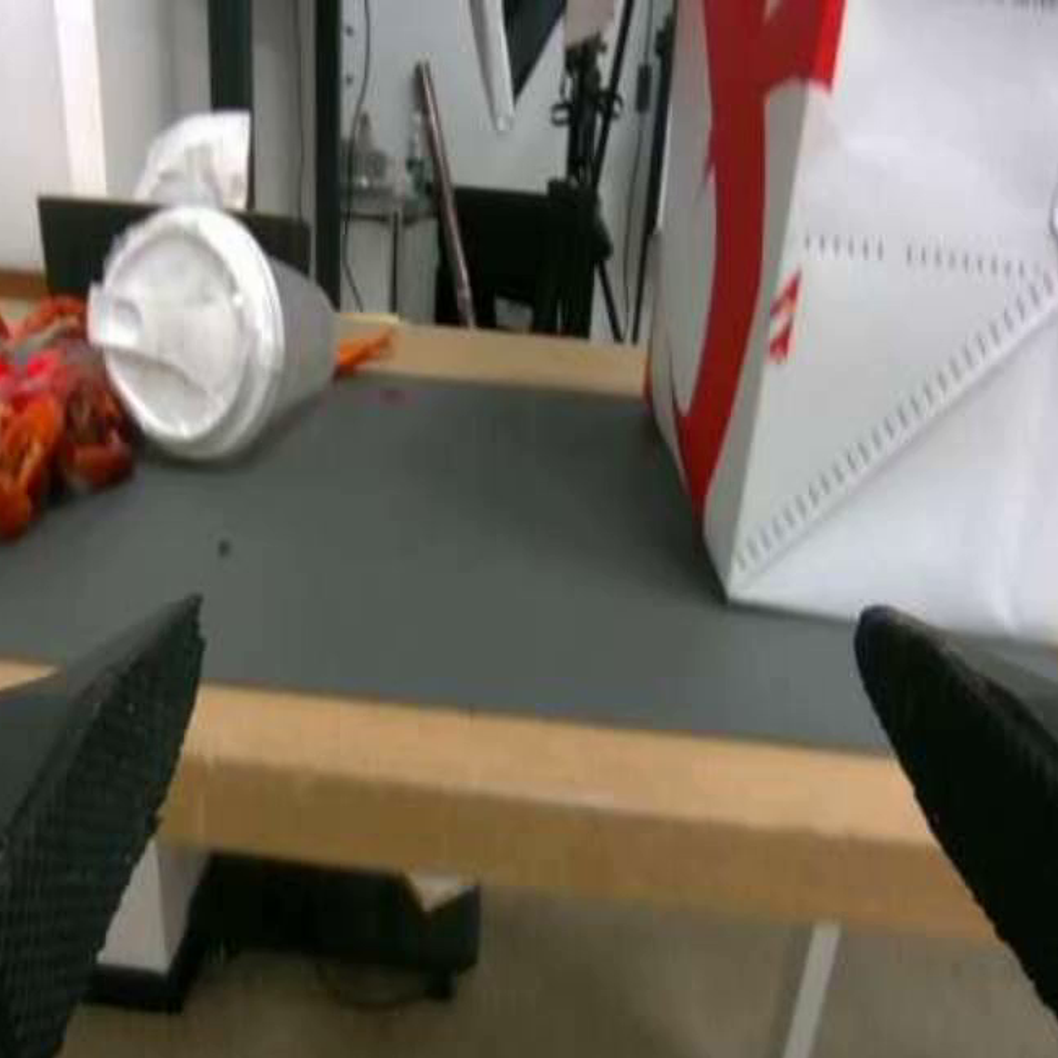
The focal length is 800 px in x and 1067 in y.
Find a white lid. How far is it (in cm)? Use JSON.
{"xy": [183, 306], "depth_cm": 36.7}
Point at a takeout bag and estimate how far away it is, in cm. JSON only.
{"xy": [943, 360], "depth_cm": 25.8}
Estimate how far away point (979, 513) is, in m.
0.269
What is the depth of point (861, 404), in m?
0.263
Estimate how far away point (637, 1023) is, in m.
1.149
